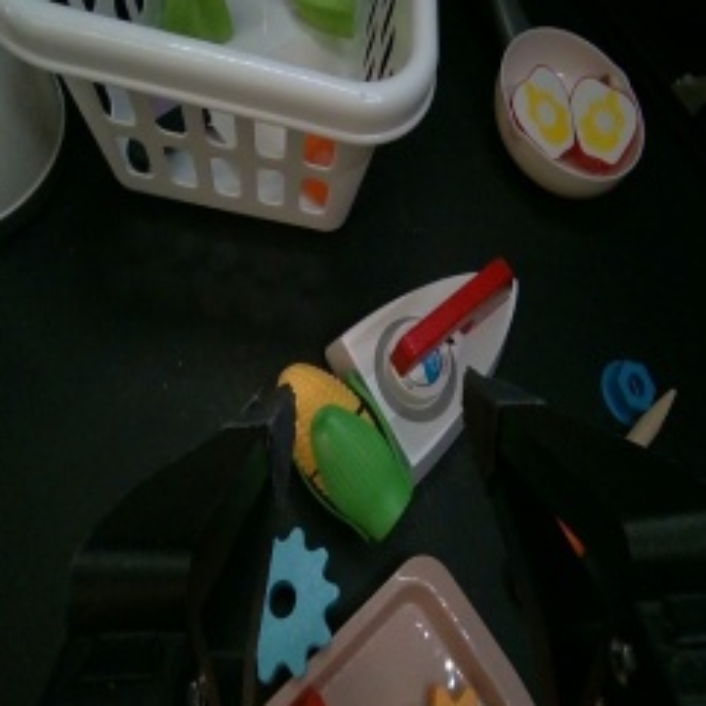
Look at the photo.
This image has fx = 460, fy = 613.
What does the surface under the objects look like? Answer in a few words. A dark, nearly black surface
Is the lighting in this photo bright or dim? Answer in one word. Dim
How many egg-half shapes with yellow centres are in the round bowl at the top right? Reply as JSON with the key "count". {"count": 2}
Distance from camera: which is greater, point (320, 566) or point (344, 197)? Point (344, 197).
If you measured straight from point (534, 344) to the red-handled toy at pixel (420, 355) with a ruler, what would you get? ~11.4 cm.
